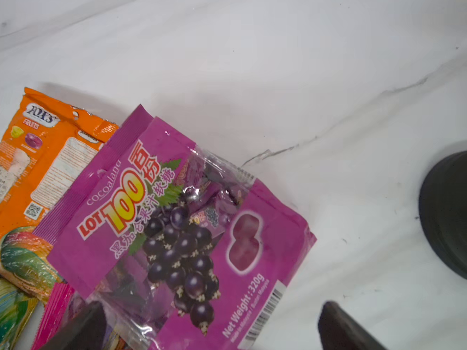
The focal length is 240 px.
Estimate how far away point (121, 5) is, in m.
0.275
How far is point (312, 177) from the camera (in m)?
0.231
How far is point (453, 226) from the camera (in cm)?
20.8
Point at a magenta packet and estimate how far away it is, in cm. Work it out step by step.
Location: (187, 227)
Edge pixels: (96, 183), (263, 325)
Span in the image = sqrt((263 - 96)**2 + (325 - 183)**2) = 219 px
Physical span ~ 15.9 cm
Depth = focal length * physical span / span in the image = 240 * 15.9 / 219 = 17.4 cm
